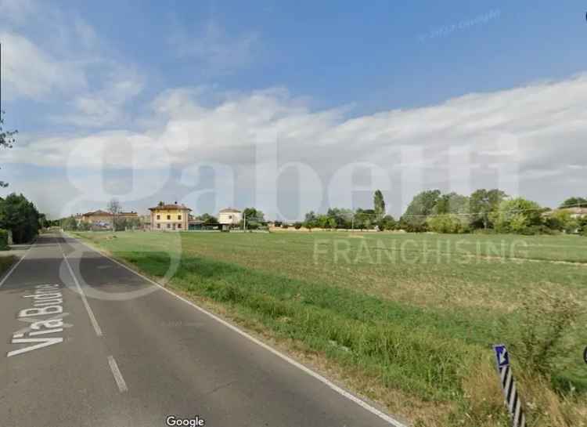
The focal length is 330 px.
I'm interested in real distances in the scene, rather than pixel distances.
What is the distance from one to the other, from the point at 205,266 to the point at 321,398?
1643 cm

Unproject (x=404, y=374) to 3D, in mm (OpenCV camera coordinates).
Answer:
(1862, 2710, 5535)

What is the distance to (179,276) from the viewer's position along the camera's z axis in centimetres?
1634

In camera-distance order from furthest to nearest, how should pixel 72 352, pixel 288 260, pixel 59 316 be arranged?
pixel 288 260 → pixel 59 316 → pixel 72 352

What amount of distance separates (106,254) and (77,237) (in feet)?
163

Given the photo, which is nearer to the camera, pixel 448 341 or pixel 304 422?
pixel 304 422

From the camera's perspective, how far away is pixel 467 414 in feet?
13.5

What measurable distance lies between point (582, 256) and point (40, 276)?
43.8m

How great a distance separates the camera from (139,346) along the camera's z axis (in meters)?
6.73

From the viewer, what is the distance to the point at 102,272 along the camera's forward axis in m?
18.1

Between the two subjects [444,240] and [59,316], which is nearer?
[59,316]

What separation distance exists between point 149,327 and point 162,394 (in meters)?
3.81

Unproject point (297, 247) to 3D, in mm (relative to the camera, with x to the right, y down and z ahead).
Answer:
(547, 4376, 41844)

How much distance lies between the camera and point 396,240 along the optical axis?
205ft

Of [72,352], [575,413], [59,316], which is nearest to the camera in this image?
[575,413]

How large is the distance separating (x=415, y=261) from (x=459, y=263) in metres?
3.22

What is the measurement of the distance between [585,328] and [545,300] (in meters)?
4.42

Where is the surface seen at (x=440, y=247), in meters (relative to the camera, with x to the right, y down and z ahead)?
(19.47, 4.57, 43.69)

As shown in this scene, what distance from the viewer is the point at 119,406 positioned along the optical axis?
440 cm

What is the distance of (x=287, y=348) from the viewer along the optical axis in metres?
6.76

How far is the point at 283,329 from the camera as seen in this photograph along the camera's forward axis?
787cm

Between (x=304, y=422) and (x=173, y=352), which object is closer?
(x=304, y=422)

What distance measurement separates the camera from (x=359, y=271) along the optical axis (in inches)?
810
